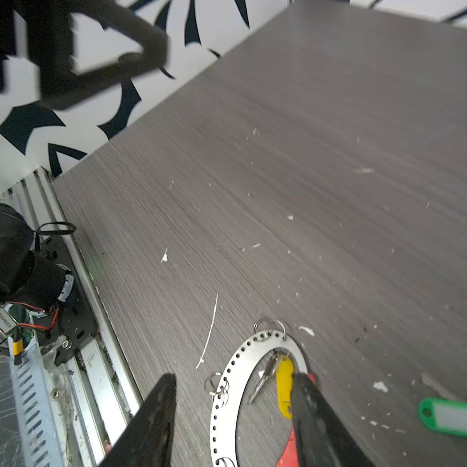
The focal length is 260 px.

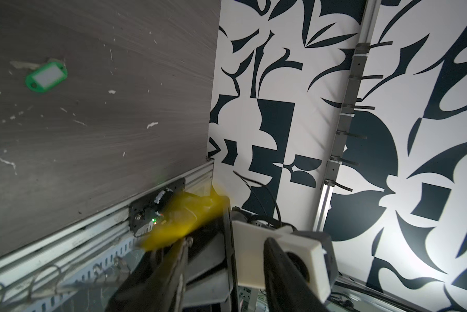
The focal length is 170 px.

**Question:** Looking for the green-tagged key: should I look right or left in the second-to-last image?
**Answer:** right

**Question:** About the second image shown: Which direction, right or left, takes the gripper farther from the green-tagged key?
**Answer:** right

